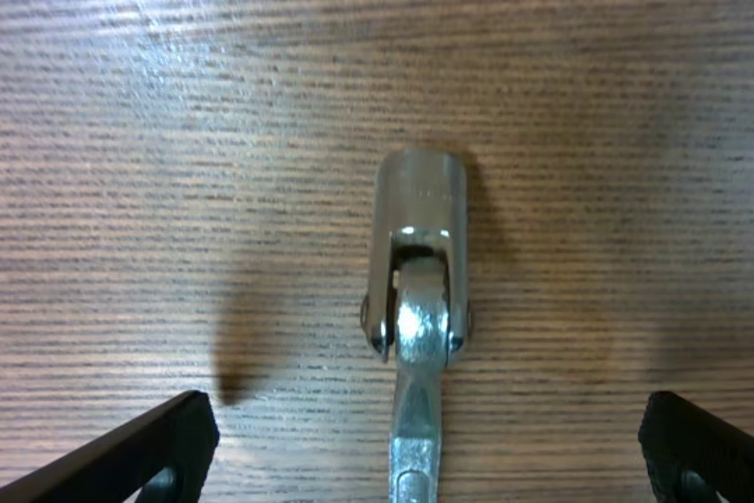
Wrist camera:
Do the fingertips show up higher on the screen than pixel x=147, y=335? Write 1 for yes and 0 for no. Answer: 0
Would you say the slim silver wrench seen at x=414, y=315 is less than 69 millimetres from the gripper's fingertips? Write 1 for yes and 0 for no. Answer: 1
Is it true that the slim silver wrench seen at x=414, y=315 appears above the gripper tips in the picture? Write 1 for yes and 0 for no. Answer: 1
